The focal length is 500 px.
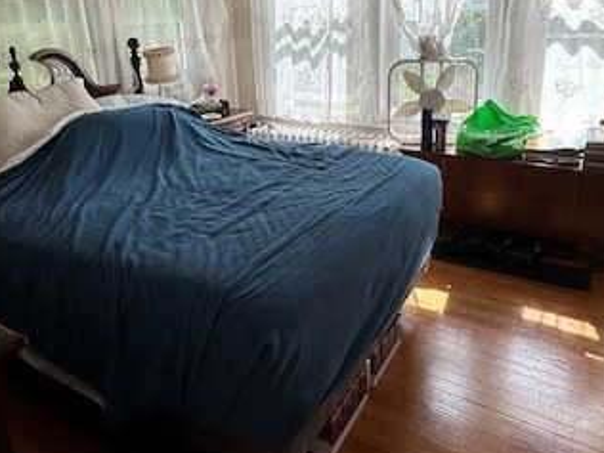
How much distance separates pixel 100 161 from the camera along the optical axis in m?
2.09

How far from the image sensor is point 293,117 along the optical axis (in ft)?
11.6

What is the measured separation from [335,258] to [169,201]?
0.73 metres

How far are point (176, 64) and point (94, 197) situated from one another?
1554 millimetres

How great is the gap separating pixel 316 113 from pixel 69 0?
1703 mm

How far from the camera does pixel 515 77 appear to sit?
2768 mm

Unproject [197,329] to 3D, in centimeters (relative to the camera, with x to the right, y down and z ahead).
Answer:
(-26, 24, 129)

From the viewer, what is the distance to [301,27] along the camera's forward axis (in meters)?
3.24

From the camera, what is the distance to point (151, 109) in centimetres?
238

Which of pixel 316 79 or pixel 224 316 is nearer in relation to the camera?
pixel 224 316

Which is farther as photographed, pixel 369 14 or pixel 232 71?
pixel 232 71

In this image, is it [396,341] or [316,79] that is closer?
[396,341]

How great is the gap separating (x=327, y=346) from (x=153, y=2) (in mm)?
2528

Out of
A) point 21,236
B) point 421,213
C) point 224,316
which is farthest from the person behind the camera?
point 421,213

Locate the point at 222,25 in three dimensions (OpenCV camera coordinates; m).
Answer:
(-0.57, -1.45, 3.37)

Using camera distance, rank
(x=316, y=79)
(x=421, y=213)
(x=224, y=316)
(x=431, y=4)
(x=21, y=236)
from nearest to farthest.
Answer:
(x=224, y=316)
(x=21, y=236)
(x=421, y=213)
(x=431, y=4)
(x=316, y=79)

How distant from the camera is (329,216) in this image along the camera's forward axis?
1.63 m

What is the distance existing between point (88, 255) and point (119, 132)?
0.88 metres

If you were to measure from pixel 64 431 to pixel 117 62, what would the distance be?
195cm

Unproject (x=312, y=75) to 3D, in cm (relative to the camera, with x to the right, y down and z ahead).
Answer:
(7, -106, 333)

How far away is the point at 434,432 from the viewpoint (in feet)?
5.89

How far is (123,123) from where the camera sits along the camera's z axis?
7.26 ft

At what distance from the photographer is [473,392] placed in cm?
195
